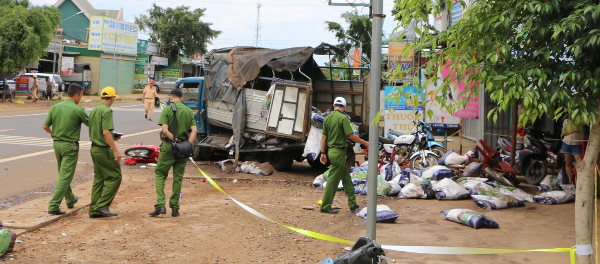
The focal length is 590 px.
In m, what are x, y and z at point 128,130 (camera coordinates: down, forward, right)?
(-0.07, 21.32, -6.21)

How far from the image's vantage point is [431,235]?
24.8 ft

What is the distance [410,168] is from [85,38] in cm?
5142

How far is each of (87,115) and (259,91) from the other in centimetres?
517

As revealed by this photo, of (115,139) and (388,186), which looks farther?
(388,186)

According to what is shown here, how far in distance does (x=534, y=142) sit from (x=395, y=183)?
2998 mm

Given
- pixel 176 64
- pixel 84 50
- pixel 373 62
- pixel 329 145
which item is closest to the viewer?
pixel 373 62

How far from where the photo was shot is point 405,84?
4.40 m

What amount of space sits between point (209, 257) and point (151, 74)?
52.5 metres

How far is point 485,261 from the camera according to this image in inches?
244

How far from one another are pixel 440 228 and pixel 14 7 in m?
31.1

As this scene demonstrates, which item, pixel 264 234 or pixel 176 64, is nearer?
pixel 264 234

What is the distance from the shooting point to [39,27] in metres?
31.5

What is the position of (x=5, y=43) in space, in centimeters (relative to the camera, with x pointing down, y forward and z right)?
(-448, 2948, -1487)

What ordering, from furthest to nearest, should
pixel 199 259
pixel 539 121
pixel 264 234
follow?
pixel 539 121
pixel 264 234
pixel 199 259

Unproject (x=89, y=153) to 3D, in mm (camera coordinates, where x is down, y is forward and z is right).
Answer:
(534, 14724, -5280)

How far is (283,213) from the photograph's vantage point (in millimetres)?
8800

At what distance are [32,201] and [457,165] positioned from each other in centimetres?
788

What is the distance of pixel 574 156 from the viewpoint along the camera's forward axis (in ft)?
33.2

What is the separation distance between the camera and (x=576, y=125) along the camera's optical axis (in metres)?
3.89

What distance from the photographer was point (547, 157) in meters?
11.4

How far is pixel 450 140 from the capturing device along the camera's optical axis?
18659 millimetres

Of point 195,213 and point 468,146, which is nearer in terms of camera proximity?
point 195,213
